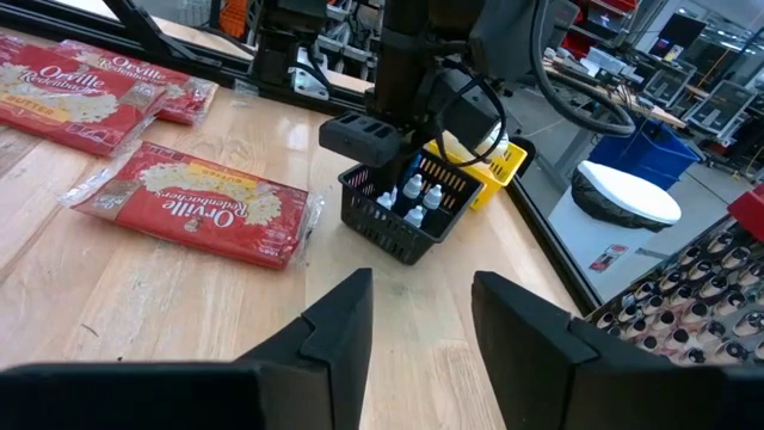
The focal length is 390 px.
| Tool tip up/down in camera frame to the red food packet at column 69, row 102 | Up |
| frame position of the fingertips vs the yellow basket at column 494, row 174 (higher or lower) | Lower |
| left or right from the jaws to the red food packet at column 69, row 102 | Left |
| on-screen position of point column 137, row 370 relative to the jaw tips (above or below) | Below |
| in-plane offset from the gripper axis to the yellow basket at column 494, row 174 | Right by 13 cm, then down by 7 cm |
